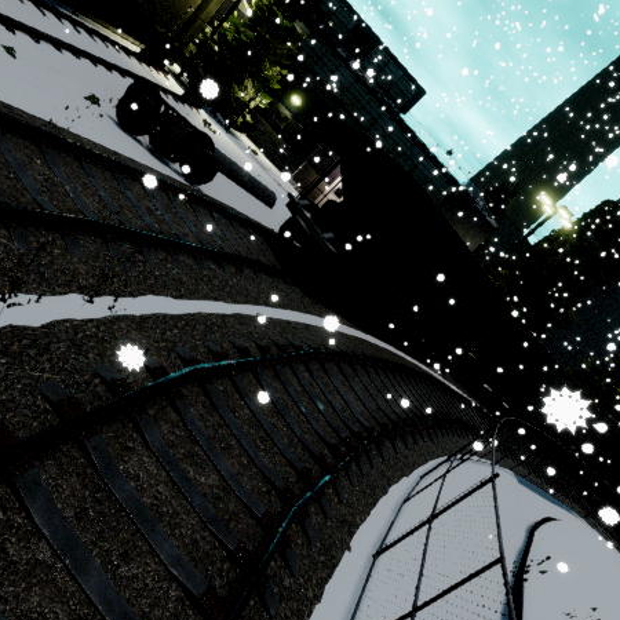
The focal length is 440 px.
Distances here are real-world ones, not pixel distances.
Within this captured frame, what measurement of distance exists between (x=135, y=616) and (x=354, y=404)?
22.6 feet

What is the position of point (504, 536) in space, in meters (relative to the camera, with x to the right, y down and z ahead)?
(5.20, 6.04, 12.03)

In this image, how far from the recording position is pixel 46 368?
4.21m

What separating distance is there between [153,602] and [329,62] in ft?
96.2

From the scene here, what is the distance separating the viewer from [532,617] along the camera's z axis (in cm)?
893

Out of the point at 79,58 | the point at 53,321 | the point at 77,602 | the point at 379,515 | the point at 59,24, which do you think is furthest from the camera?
the point at 59,24

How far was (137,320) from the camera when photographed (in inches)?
235

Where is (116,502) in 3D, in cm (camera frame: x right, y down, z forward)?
(-167, 166, 384)

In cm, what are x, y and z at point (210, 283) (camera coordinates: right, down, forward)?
(-192, -52, 847)

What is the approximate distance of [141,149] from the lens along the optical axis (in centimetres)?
1102

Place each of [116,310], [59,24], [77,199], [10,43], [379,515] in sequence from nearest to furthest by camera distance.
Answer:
[116,310] < [77,199] < [379,515] < [10,43] < [59,24]

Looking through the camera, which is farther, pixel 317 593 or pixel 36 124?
pixel 36 124

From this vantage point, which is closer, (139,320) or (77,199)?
(139,320)

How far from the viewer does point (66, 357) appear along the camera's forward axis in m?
4.52

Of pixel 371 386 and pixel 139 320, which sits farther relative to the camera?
pixel 371 386

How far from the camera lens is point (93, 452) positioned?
389 centimetres

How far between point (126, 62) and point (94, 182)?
1153 centimetres

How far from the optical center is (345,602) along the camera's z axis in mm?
5340

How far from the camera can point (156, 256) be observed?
7391mm

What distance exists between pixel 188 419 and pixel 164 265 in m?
3.24

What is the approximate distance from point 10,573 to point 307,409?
5.32m

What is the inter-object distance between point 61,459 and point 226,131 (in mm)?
22386

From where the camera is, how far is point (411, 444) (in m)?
10.9
